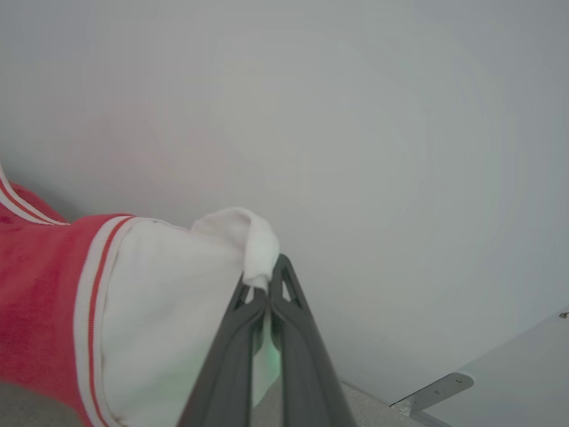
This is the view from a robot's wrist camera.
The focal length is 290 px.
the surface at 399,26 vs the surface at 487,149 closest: surface at 399,26
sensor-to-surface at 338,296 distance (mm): 394
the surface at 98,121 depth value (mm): 315
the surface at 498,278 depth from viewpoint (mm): 330
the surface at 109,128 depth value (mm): 317
